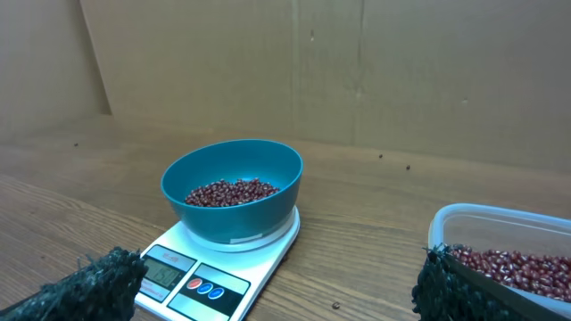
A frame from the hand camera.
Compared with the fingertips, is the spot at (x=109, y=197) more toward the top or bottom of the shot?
top
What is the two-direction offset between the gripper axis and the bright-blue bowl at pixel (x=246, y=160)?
left: 5.6 centimetres / down: 10.8 centimetres
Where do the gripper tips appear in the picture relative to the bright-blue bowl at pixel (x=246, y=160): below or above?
below
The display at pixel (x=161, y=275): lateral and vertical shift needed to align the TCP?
left: 13.5 centimetres / down: 17.7 centimetres
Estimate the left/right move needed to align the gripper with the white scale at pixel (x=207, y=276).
left: 8.2 centimetres
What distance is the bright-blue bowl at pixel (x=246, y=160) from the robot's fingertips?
34.0 centimetres
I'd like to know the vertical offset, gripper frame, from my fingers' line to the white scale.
down: 17.1 centimetres
